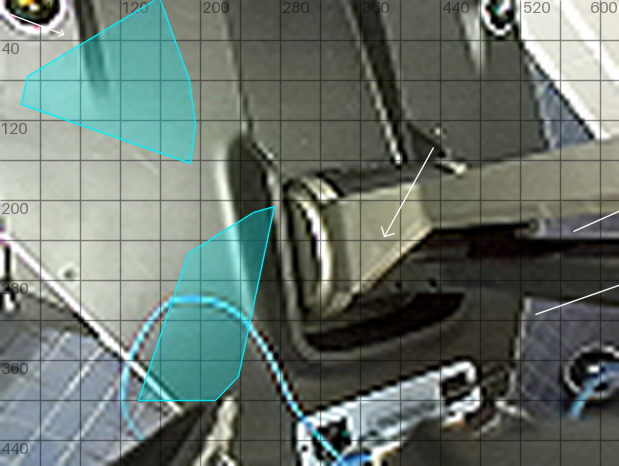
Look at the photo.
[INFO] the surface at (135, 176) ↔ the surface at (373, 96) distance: 30 cm.
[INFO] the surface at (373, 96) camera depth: 54 cm.
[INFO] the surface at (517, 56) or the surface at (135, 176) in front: The surface at (135, 176).
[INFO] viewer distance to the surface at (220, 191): 40 cm.
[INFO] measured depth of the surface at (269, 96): 48 cm.
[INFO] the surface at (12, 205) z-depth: 33 cm.
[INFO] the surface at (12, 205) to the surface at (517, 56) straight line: 61 cm.
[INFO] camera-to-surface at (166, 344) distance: 36 cm.
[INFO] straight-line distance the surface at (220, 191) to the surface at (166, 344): 14 cm.
